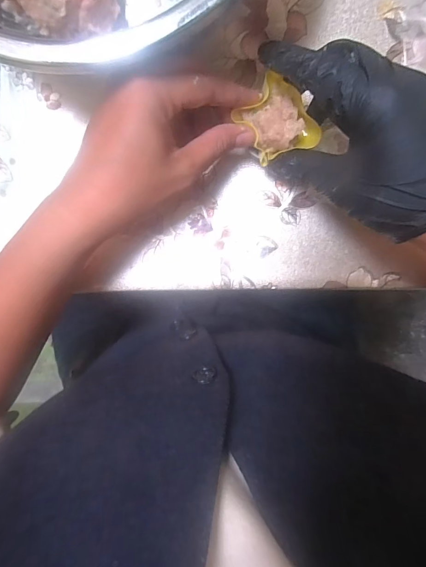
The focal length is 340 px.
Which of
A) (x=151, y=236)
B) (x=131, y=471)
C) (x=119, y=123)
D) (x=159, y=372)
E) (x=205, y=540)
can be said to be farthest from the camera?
(x=151, y=236)

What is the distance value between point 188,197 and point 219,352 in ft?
0.437

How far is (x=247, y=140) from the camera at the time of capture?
239mm

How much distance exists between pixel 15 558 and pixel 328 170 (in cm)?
24.6

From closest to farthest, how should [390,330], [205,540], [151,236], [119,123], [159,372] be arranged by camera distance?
1. [205,540]
2. [119,123]
3. [159,372]
4. [151,236]
5. [390,330]

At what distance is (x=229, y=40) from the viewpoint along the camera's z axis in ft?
0.862

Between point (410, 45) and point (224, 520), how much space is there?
333mm

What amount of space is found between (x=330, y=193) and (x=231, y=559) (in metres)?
0.198

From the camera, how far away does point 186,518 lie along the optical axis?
5.61 inches

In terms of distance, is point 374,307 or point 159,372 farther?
point 374,307

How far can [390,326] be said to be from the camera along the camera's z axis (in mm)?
1054

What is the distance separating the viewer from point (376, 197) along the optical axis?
7.73 inches

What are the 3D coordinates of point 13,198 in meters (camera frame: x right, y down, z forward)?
(-0.172, -0.074, 0.291)

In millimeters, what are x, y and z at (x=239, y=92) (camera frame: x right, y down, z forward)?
(17, -124, 220)

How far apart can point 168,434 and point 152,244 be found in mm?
165

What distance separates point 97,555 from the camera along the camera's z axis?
135mm

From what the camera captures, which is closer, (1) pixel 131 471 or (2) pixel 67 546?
(2) pixel 67 546

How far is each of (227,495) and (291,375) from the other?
0.253 ft

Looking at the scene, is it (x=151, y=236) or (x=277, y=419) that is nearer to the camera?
(x=277, y=419)

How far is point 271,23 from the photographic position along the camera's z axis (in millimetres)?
260

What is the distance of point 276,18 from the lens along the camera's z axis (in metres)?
0.260

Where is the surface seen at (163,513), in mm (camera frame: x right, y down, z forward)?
(-21, 96, 145)

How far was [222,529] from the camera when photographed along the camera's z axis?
0.152 metres
